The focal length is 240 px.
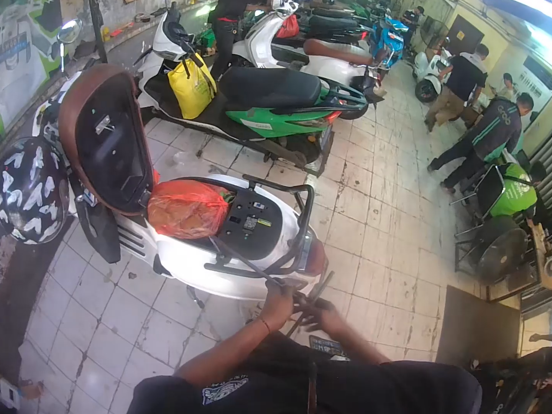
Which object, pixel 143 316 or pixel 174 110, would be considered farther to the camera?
pixel 174 110

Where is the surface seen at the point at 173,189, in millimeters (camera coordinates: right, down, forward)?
(-387, -64, 830)

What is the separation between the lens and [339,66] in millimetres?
2023

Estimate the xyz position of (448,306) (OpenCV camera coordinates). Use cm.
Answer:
(148.2, 86.6, 150.1)

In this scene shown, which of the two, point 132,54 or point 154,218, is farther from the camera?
point 132,54

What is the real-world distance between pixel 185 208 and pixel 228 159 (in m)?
1.17

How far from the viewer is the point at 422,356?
1333mm

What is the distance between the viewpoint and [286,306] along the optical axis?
461mm

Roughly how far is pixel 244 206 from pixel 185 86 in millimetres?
1136

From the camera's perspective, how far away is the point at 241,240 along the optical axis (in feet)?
2.59

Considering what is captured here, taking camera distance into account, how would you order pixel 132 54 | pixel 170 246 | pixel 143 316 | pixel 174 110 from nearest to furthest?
pixel 170 246 → pixel 143 316 → pixel 174 110 → pixel 132 54

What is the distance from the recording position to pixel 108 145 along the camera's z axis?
24.52 inches

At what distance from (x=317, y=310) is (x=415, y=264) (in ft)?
5.65

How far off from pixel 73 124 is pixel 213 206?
54.8cm

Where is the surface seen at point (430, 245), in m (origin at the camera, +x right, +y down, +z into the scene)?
(1.467, 0.378, 1.887)

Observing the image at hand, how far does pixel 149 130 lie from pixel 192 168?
32.63 inches

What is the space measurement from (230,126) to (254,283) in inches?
46.41

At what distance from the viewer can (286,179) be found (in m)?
1.89

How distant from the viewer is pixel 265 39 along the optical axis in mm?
1854

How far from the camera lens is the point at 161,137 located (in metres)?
1.96

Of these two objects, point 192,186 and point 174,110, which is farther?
point 174,110

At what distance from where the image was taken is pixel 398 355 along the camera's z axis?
1358mm

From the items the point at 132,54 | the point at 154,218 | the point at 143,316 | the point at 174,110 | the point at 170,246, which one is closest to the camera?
the point at 154,218
